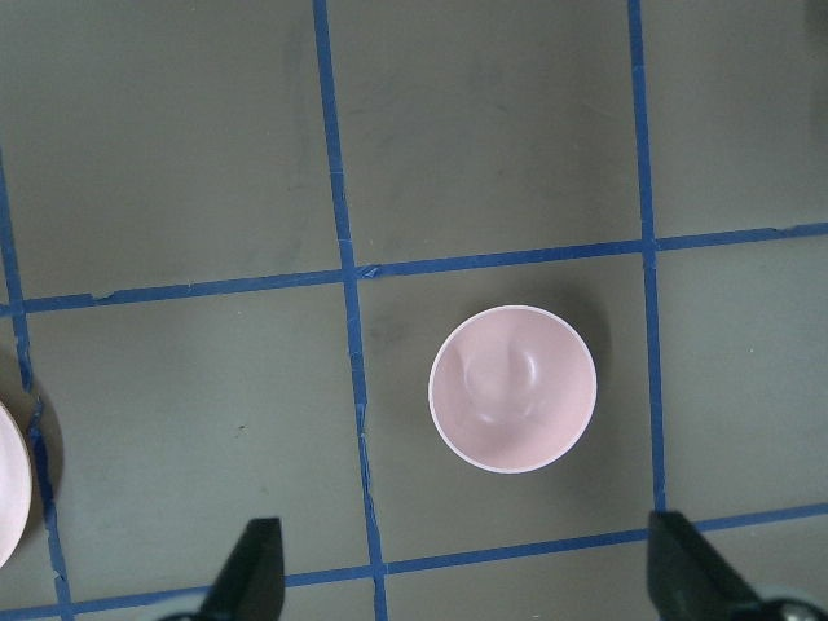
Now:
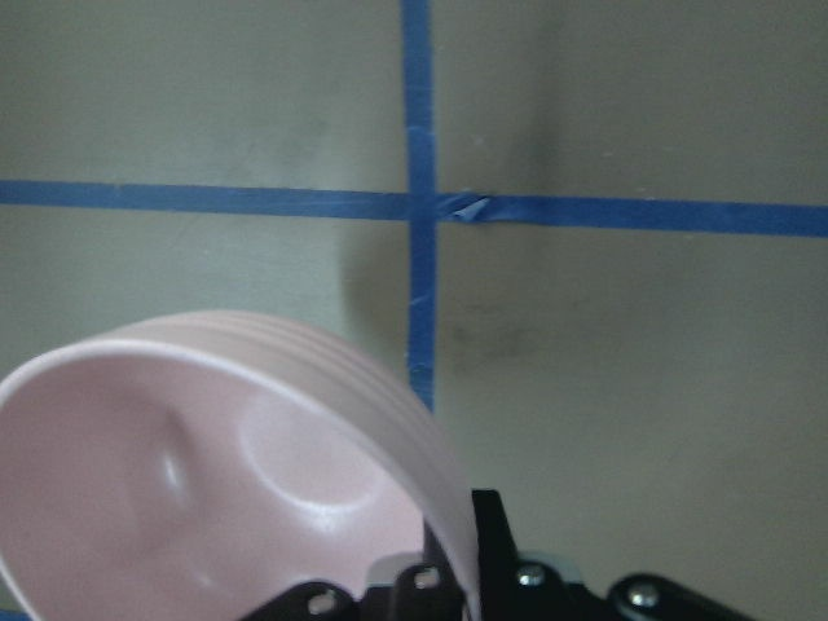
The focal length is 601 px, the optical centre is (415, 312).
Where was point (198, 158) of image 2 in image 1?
[235, 265]
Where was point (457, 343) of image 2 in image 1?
[373, 338]
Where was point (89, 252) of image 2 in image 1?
[170, 323]
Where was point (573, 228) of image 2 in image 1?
[417, 275]
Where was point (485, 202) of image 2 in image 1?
[377, 268]
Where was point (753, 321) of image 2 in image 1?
[499, 304]
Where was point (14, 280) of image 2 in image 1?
[119, 347]
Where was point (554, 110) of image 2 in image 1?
[400, 226]
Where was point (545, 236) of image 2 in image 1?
[406, 280]
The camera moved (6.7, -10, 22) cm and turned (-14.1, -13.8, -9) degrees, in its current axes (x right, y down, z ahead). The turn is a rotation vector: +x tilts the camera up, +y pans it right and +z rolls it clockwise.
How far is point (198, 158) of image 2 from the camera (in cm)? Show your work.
Match in image 1: (235, 265)
Lens distortion: small
Without the rotation = (235, 265) rotated by (14.1, 13.8, 9) degrees = (401, 98)
Disparity in x = 401 - 198 = 203 px
Pixels from centre = 401 - 415 = -14 px
Depth = (focal length · move right - pixels from centre · move ahead) / disparity = (601 · 6.7 - (-14) · 22) / 203 = (4026.7 - (-308)) / 203 = 4334.7 / 203 = 21.4 cm
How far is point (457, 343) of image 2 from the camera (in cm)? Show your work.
Match in image 1: (373, 338)
Lens distortion: small
Without the rotation = (373, 338) rotated by (14.1, 13.8, 9) degrees = (528, 192)
Disparity in y = 192 - 343 = -151 px
Pixels from centre = 192 - 312 = -120 px
Depth = (focal length · move down - pixels from centre · move ahead) / disparity = (601 · (-10) - (-120) · 22) / (-151) = (-6010 - (-2640)) / (-151) = -3370 / (-151) = 22.3 cm
